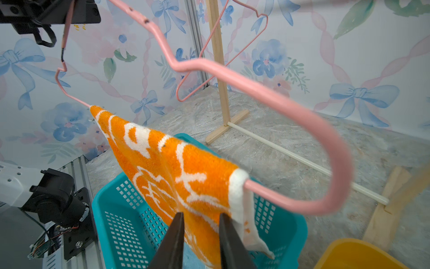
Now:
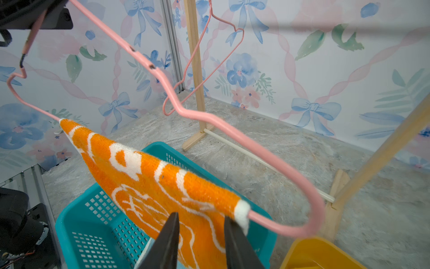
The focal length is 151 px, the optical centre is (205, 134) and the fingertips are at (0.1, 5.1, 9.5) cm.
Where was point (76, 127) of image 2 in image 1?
[101, 111]
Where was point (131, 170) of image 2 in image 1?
[141, 145]
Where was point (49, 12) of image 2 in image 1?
[76, 2]
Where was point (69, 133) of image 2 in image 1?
[96, 117]
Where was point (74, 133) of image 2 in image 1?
[100, 116]
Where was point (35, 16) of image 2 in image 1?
[66, 8]
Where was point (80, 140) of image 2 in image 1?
[104, 123]
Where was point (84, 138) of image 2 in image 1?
[106, 120]
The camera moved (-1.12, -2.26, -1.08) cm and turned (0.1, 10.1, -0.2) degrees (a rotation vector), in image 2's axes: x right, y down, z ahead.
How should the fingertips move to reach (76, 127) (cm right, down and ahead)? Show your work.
In image 1: (101, 111)
Lens distortion: small
With the camera's turn undone = (101, 111) rotated by (-0.1, -10.1, 0.2) degrees = (56, 107)
Shift in x = 56 - 76 = -20 px
Pixels from centre = 56 - 205 = -149 px
Depth = (focal length · move right - pixels from centre · move ahead) / shift = (151 · (-1.12) - (-149) · (-1.08)) / (-20) = (-169.12 - 160.92) / (-20) = -330.04 / (-20) = 16.5 cm
Right of the camera = (x - centre x) · depth / focal length = (76 - 205) · 16.5 / 151 = -14.1 cm
Down from the camera = (y - centre y) · depth / focal length = (127 - 134) · 16.5 / 151 = -0.8 cm
Offset = (right, down, depth) - fingertips = (-14.1, -0.8, 16.5) - (0.1, 5.1, 9.5) = (-14.2, -5.9, 7.0) cm
Would closing now pinch that exact spot? no
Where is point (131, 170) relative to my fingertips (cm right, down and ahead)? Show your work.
In image 1: (141, 145)
Lens distortion: small
With the camera's turn undone = (141, 145) rotated by (-0.1, -10.1, 0.2) degrees = (107, 146)
Shift in x = 107 - 131 = -24 px
Pixels from centre = 107 - 205 = -98 px
Depth = (focal length · move right - pixels from centre · move ahead) / shift = (151 · (-1.12) - (-98) · (-1.08)) / (-24) = (-169.12 - 105.84) / (-24) = -274.96 / (-24) = 11.5 cm
Right of the camera ≈ -5.7 cm
Down from the camera ≈ 2.5 cm
Offset = (right, down, depth) - fingertips = (-5.7, 2.5, 11.5) - (0.1, 5.1, 9.5) = (-5.8, -2.6, 2.0) cm
Would closing now pinch that exact spot? no
